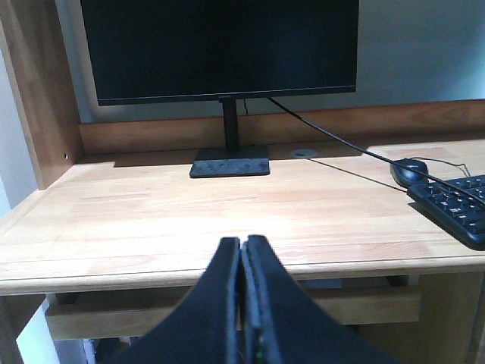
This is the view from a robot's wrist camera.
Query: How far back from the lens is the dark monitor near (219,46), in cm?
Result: 76.5 cm
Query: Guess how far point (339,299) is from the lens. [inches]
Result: 20.8 in
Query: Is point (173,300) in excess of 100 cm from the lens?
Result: no
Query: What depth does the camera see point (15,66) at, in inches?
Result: 27.7 in
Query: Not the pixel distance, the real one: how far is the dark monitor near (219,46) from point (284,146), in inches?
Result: 12.3 in
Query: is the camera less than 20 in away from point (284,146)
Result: no
